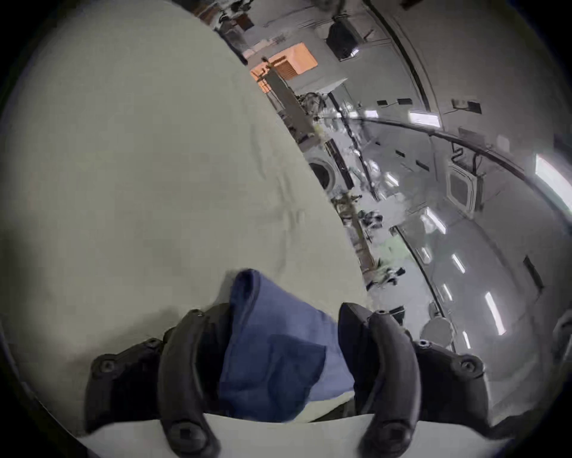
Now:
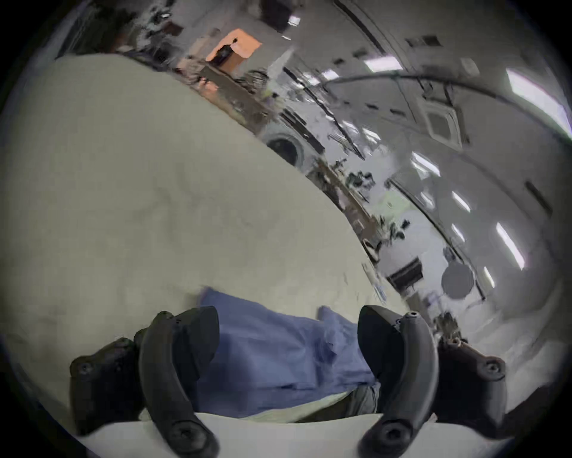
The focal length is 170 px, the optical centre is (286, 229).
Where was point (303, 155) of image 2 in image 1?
[333, 184]
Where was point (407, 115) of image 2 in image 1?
[431, 171]
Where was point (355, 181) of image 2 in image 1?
[364, 219]
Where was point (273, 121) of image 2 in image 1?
[318, 146]
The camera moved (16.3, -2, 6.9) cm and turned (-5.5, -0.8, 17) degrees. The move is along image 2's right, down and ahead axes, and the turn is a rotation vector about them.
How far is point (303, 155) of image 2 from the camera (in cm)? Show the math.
Same point in image 1: (333, 184)
Lens distortion: small
With the camera's turn undone = (333, 184) rotated by (5.5, 0.8, -17) degrees = (319, 153)
Disparity in x = 319 − 303 = 16 px
Pixels from centre = 319 − 286 = 33 px
Depth = (focal length × move right − pixels from centre × move ahead) / disparity = (170 × 16.3 − 33 × 6.9) / 16 = (2771 − 227.7) / 16 = 2543.3 / 16 = 159.0 cm
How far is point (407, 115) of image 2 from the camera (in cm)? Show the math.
Same point in image 1: (431, 171)
Lens distortion: too large to triangulate
Estimated depth ≈ 490.3 cm
